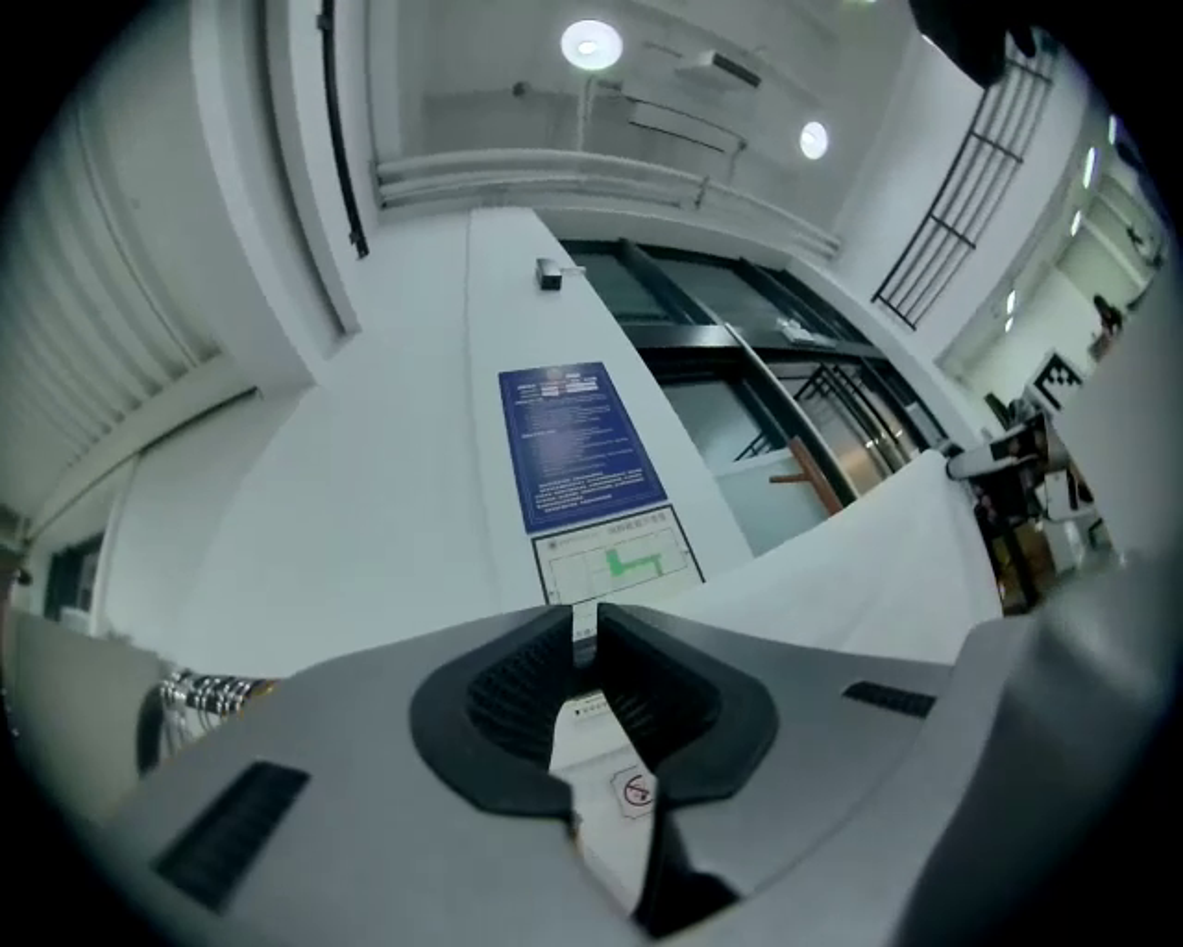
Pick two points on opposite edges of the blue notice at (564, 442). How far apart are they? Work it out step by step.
Physical span ≈ 28.8 cm
Edge pixels: (513, 453), (633, 428)
Span in pixels = sqrt((633 - 513)^2 + (453 - 428)^2) = 123 px
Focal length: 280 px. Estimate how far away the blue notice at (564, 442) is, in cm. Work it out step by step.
Distance = focal length * physical span / span in pixels = 280 * 28.8 / 123 = 65.6 cm
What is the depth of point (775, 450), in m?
1.319
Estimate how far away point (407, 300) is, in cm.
93.6
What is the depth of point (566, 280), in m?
1.090
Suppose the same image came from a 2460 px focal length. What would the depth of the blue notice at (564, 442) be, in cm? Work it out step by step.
Distance = focal length * physical span / span in pixels = 2460 * 28.8 / 123 = 576.0 cm
